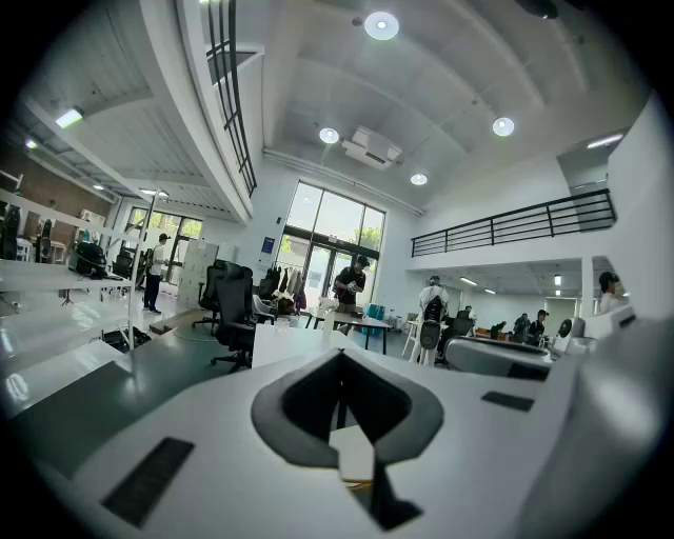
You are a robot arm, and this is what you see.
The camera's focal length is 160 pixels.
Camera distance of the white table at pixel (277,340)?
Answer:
~0.88 meters.
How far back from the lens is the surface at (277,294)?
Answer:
~4.34 meters.
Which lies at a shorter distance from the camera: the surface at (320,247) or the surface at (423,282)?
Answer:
The surface at (320,247).
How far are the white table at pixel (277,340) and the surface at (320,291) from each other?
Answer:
~4.21 meters.
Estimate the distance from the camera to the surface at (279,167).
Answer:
~4.56 meters.
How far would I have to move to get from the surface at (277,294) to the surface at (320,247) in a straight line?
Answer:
~2.00 meters.
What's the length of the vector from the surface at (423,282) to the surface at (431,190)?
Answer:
~3.71 meters.
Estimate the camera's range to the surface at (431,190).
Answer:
~5.27 meters.
